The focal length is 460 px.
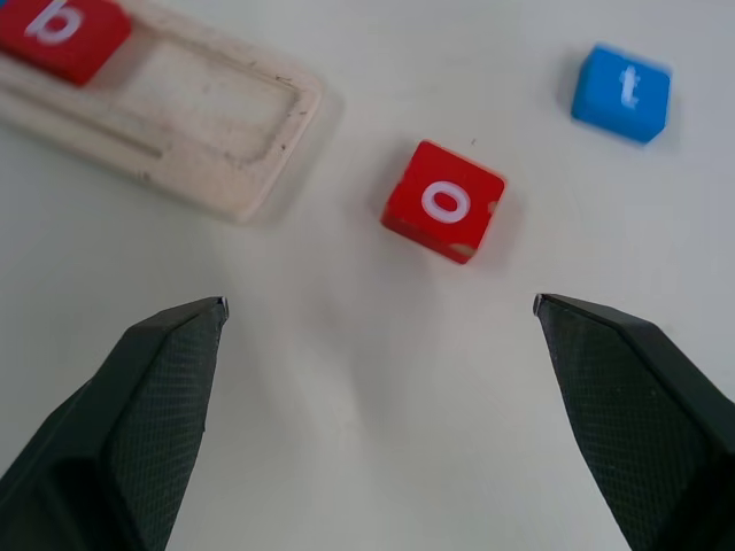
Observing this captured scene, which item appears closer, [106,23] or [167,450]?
[167,450]

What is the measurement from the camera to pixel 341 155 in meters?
0.161

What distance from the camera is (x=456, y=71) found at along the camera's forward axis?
0.178m

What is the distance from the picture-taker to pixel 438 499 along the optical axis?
0.131m

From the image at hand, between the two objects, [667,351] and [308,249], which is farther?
[308,249]

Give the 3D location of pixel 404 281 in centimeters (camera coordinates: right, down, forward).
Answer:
(1.4, 0.2, 15.0)

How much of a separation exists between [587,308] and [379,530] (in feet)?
0.281

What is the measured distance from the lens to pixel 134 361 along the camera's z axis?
0.068 meters

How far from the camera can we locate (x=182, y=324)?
81mm

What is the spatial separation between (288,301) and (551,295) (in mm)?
79

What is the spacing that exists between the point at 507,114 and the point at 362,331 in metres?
0.102

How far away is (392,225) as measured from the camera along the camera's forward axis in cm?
14.8

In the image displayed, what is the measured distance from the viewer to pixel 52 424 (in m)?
0.060

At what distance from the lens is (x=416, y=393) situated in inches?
5.55

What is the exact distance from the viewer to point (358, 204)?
0.156 meters

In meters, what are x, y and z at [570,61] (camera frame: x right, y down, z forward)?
(0.087, -0.089, 0.186)

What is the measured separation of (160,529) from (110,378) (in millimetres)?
26

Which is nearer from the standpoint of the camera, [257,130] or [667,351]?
[667,351]

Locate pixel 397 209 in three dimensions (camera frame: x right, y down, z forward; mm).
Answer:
(12, -21, 142)

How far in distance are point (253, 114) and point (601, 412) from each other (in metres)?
0.135

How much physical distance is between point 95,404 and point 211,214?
3.80 inches
